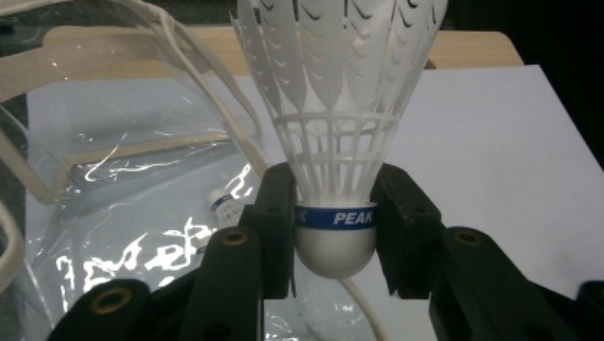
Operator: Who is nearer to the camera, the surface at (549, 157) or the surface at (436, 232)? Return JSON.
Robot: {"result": "surface at (436, 232)"}
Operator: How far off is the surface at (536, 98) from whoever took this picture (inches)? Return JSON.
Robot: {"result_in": 21.7}
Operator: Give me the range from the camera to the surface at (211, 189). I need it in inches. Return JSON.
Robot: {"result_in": 13.7}
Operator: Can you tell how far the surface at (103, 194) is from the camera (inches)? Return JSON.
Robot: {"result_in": 12.5}
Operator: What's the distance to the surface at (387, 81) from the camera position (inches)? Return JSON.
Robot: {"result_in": 3.0}
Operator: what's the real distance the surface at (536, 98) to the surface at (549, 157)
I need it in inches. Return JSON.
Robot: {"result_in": 4.7}
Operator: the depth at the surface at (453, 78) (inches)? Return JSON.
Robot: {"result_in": 20.3}
